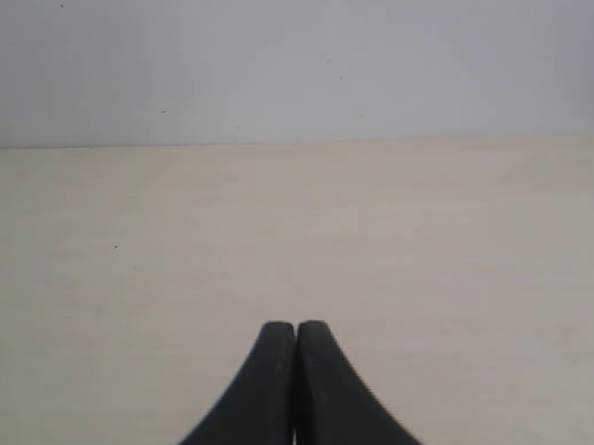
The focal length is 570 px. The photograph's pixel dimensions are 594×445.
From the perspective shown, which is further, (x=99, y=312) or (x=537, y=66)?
(x=537, y=66)

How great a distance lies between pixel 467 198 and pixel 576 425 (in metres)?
0.269

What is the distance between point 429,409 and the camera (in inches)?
13.60

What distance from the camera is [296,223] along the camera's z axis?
1.720 ft

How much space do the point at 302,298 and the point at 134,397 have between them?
0.139 metres

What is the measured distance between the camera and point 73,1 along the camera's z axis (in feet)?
1.893

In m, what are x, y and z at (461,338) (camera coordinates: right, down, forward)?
(0.113, 0.079, 0.398)

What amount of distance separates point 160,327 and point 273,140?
32.8cm

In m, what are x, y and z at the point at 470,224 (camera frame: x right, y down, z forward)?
(0.159, 0.002, 0.523)

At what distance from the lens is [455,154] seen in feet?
2.137

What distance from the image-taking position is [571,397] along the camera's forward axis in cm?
35.5

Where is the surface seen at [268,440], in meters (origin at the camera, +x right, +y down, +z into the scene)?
(-0.004, 0.028, 0.075)

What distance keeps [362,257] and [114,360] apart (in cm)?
21.0

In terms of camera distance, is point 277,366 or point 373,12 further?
point 373,12

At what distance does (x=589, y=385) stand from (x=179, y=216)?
0.357 metres

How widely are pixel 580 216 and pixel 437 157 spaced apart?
0.166 meters

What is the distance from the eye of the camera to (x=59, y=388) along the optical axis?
36.0 centimetres

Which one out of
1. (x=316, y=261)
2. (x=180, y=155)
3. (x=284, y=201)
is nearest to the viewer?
(x=316, y=261)

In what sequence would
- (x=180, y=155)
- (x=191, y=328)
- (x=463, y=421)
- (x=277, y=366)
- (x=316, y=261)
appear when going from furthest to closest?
(x=180, y=155), (x=316, y=261), (x=191, y=328), (x=463, y=421), (x=277, y=366)

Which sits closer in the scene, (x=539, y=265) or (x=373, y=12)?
(x=539, y=265)

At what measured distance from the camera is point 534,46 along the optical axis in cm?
62.1

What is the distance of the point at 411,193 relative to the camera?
57.2cm

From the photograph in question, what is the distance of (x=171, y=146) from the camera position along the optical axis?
0.674 m
